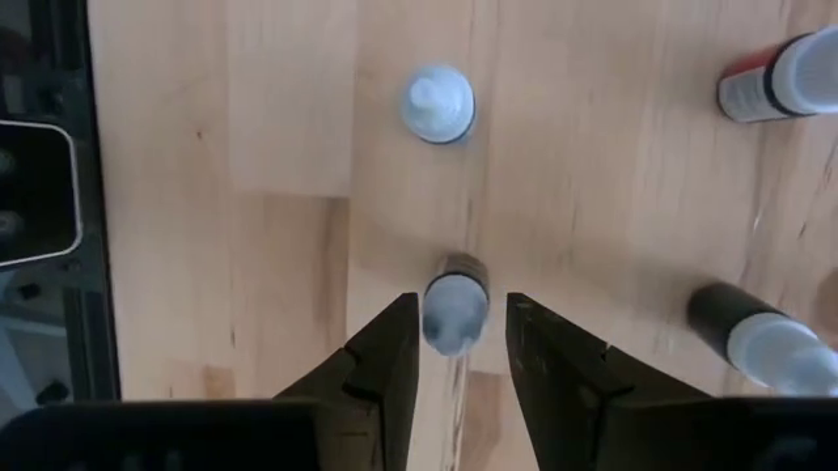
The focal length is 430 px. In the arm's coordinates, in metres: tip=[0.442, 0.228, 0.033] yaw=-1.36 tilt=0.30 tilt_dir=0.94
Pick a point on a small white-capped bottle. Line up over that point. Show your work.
Small white-capped bottle: at (456, 308)
Spot straight below the gripper: (467, 309)
Offset right in the picture: about -0.002 m
Offset up in the picture: about 0.000 m
Picture right, in the arm's axes = (cos(yaw), sin(yaw)) = (cos(-1.36), sin(-1.36)) = (0.209, -0.978)
Picture up, in the arm's axes = (-sin(yaw), cos(yaw)) = (0.978, 0.209)
Move = offset right * picture right + offset up * picture up = -0.002 * (0.209, -0.978) + 0.000 * (0.978, 0.209) = (0.000, 0.002) m
Goal = tip + move = (0.442, 0.228) + (0.000, 0.002) = (0.442, 0.230) m
Length of the move = sqrt(0.000^2 + 0.002^2) = 0.002 m
Lined up to begin with (within 0.02 m)? 0.002 < 0.02, so yes
